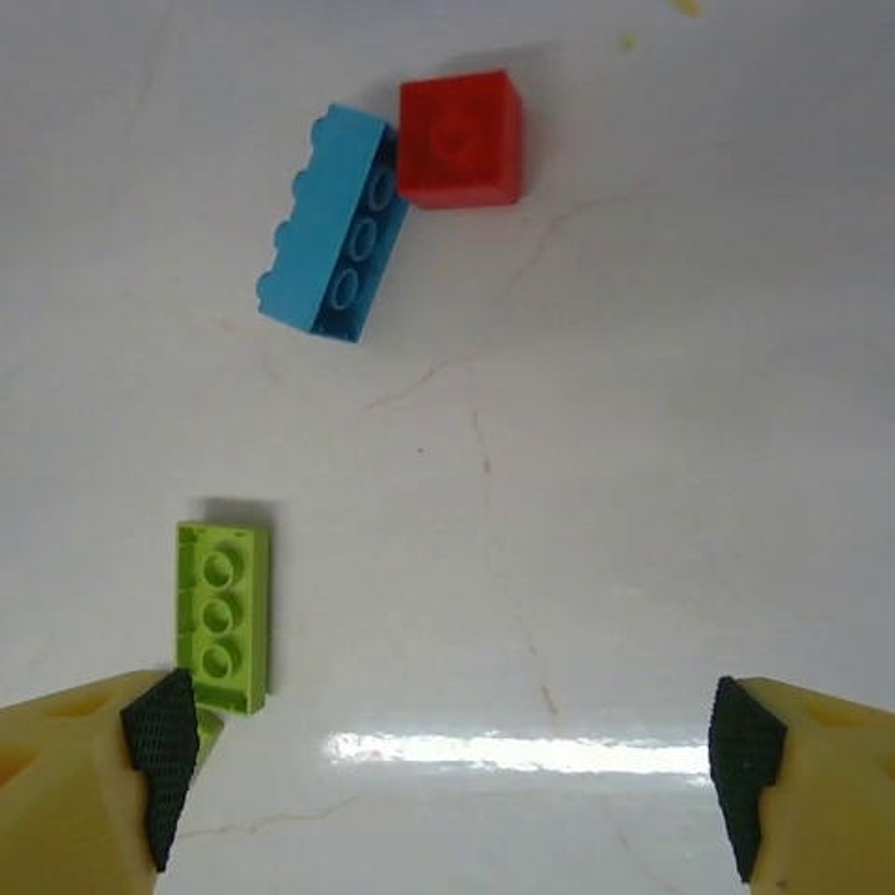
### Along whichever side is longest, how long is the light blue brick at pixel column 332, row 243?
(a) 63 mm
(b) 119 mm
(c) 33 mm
a

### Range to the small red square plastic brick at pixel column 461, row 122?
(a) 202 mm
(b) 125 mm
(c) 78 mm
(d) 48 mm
a

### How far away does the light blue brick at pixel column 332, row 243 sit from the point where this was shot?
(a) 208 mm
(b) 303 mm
a

